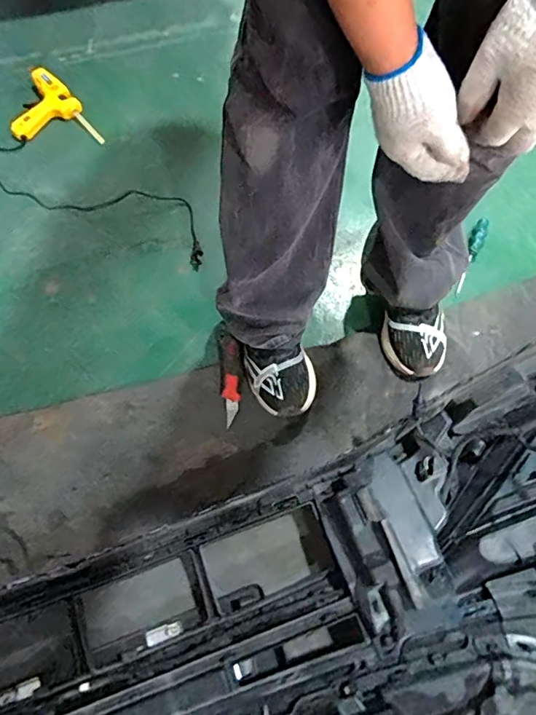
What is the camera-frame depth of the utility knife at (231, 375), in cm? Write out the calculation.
Edge pixels: (225, 332), (230, 427)
Real size across the view: about 16.2 cm
Size in the image = sqrt((230 - 225)^2 + (427 - 332)^2) = 95 px
Focal length: about 480 px
Depth = focal length * real size / size in the image = 480 * 16.2 / 95 = 81.9 cm
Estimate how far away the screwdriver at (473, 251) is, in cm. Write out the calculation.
Edge pixels: (484, 218), (456, 295)
Real size across the view: about 16.1 cm
Size in the image = sqrt((484 - 456)^2 + (295 - 218)^2) = 82 px
Depth = focal length * real size / size in the image = 480 * 16.1 / 82 = 94.2 cm
